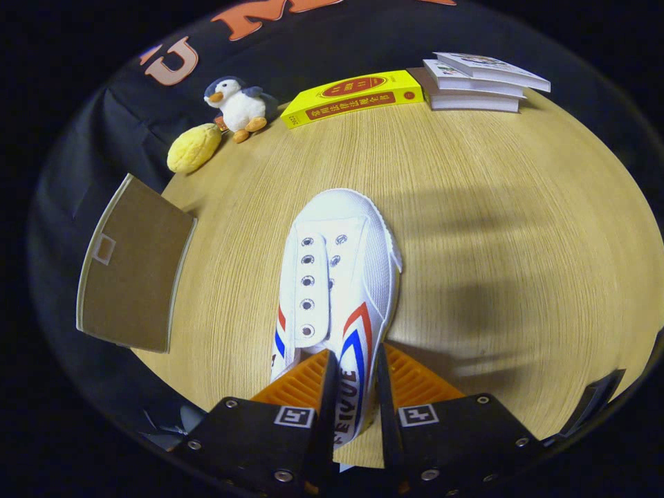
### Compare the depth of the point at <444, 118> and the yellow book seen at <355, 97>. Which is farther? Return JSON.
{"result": "yellow book seen at <355, 97>"}

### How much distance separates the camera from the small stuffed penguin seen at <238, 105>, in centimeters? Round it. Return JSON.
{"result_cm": 39}

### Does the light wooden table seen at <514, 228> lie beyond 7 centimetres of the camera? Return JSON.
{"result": true}

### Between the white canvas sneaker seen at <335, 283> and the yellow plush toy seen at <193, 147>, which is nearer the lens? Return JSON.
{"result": "white canvas sneaker"}

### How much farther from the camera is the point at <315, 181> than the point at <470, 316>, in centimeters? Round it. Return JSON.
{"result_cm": 14}

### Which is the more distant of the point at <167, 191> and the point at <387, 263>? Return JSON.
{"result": "point at <167, 191>"}

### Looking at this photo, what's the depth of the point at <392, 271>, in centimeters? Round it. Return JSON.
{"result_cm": 16}

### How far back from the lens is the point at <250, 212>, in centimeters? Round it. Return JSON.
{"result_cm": 30}

